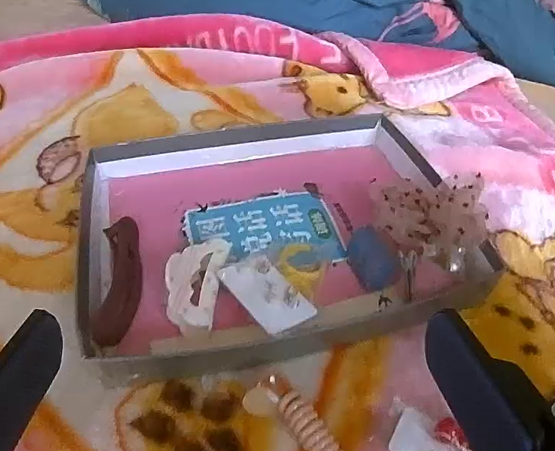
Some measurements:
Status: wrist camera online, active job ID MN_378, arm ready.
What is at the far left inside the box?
It is a long, curved brown object that looks like a hair clip.
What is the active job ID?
The active job ID is MN_378.
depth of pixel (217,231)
37.4cm
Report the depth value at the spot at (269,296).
29.2cm
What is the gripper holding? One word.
Nothing
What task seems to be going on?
Small accessories seem to be getting sorted into or out of a shallow box.
